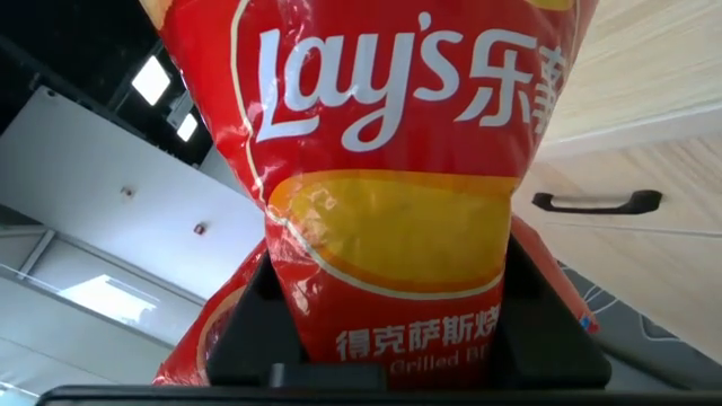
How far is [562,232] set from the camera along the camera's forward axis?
0.478 meters

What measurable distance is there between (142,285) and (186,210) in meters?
0.662

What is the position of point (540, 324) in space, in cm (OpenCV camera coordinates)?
(3.6, 2.4, 7.5)

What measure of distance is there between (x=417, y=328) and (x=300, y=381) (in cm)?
2.2

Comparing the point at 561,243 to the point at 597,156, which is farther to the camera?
the point at 561,243

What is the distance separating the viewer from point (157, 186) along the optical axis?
3022mm

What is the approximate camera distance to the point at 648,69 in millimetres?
236

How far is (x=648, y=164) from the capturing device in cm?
24.5

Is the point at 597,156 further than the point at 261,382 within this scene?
Yes

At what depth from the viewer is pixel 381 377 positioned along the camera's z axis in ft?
0.203

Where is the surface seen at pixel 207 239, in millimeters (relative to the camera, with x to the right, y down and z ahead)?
(-1278, 292, 3060)

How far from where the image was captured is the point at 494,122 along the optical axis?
62 mm

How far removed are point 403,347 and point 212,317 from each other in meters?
0.063

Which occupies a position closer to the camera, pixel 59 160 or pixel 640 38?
pixel 640 38

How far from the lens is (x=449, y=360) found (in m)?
0.072

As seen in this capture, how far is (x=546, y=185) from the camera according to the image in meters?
0.358

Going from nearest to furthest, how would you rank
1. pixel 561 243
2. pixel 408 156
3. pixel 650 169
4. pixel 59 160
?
pixel 408 156
pixel 650 169
pixel 561 243
pixel 59 160

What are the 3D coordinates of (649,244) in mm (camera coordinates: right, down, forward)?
(281, 39, 361)

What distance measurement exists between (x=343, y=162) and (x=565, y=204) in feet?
1.222

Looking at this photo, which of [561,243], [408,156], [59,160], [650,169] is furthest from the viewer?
[59,160]

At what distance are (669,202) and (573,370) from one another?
28.4 centimetres

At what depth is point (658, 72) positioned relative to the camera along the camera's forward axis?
0.227 metres

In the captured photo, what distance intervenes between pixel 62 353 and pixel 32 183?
1375 millimetres
